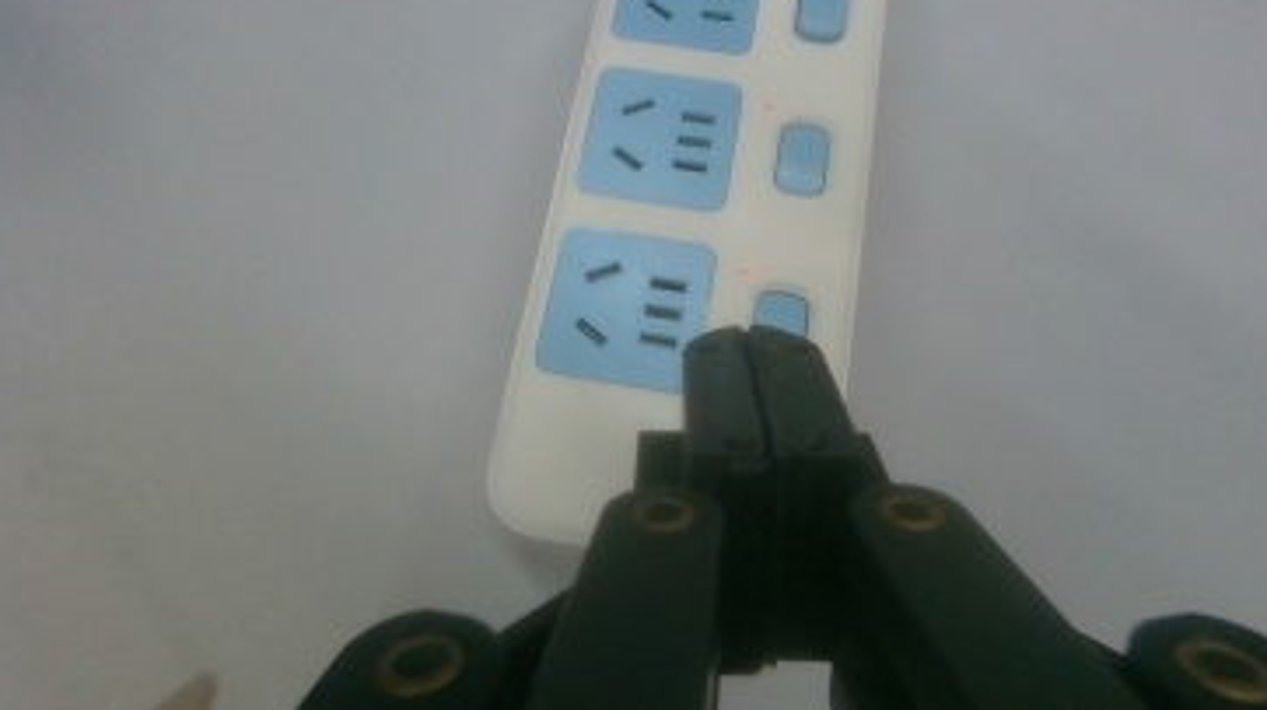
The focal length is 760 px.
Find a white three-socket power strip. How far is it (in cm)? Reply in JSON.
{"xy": [684, 183], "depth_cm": 17.5}
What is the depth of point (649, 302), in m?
0.167
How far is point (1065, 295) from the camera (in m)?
0.200
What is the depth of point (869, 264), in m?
0.201
